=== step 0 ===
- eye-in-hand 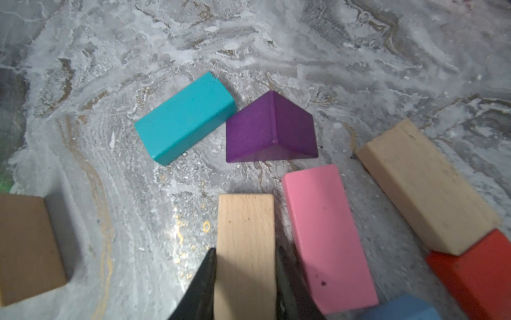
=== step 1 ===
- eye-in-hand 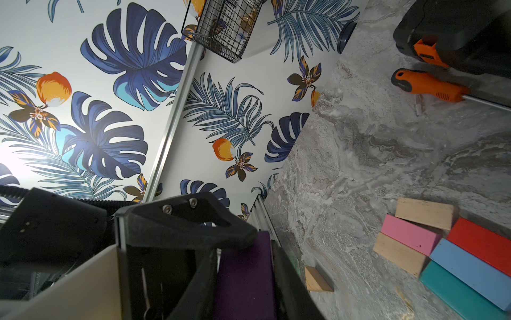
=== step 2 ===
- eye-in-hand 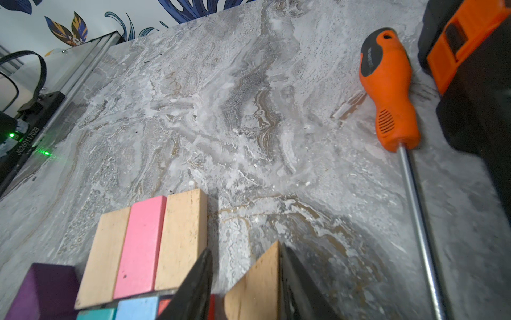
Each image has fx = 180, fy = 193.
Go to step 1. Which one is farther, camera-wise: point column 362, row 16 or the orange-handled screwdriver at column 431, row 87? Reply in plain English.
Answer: That would be point column 362, row 16.
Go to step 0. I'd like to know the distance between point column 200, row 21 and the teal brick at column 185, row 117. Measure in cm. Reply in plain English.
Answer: Roughly 8.9 cm in a straight line.
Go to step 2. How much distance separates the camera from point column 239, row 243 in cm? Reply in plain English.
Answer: It's about 12.3 cm away.
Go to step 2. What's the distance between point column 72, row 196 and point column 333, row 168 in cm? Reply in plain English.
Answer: My estimate is 25.1 cm.
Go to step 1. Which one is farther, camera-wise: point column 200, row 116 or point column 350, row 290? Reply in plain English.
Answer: Looks like point column 200, row 116.
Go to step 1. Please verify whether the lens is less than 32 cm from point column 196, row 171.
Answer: no
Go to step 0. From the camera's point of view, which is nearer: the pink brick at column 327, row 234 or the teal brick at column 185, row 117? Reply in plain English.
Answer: The pink brick is closest.
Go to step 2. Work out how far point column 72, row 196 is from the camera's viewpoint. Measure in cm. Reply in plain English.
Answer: The depth is 18.4 cm.
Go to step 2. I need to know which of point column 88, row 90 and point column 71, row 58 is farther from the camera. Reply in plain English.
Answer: It's point column 71, row 58.
